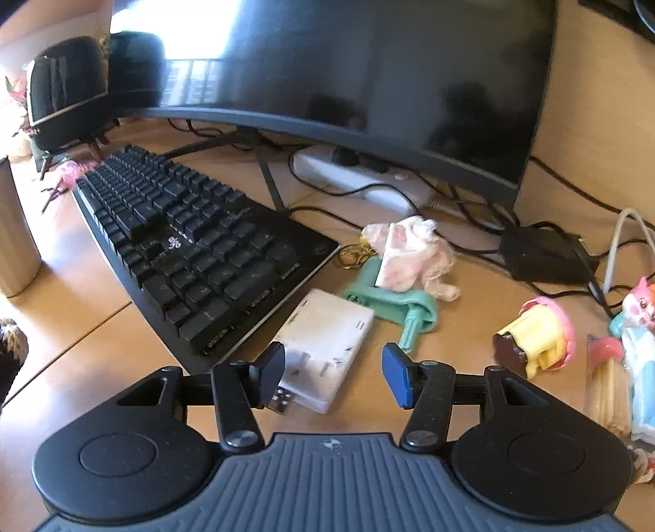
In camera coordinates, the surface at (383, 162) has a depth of 0.352 m.
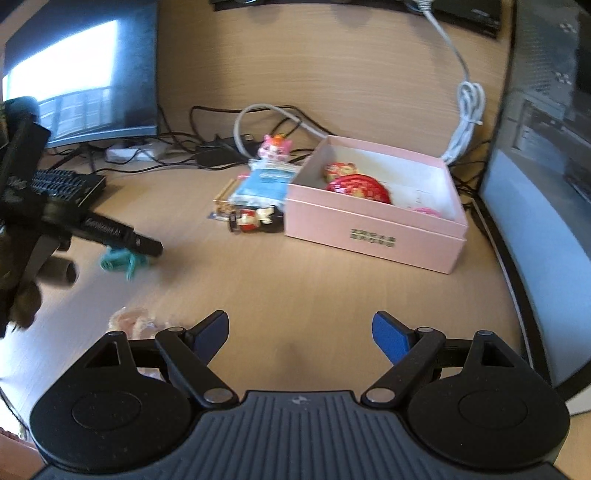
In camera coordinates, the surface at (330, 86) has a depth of 0.415 m.
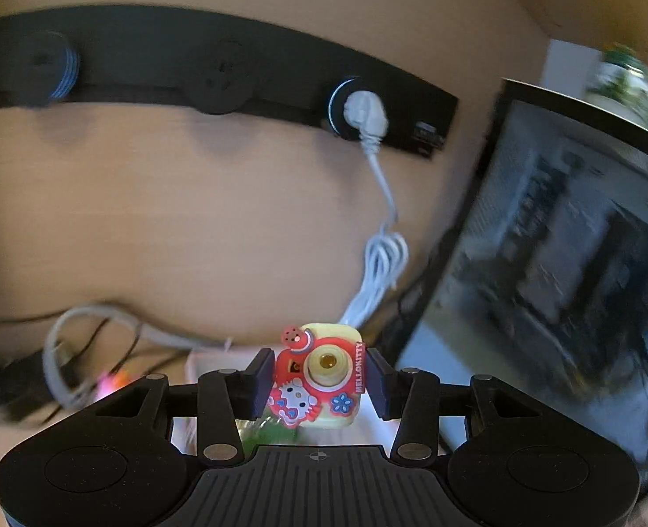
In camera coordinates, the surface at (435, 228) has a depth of 0.450 m.
